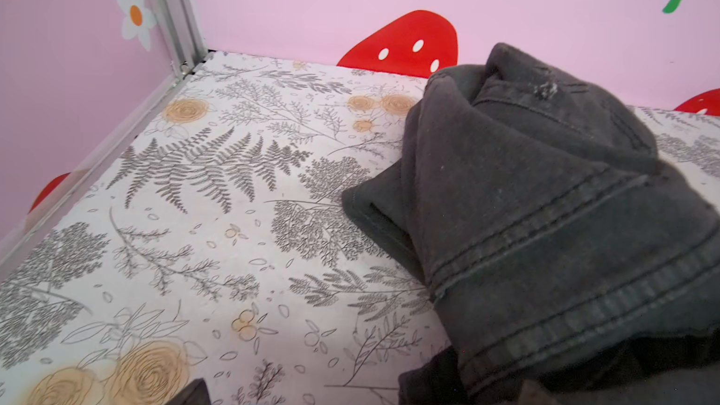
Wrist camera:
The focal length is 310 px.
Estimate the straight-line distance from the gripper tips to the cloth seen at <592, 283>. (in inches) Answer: 3.3
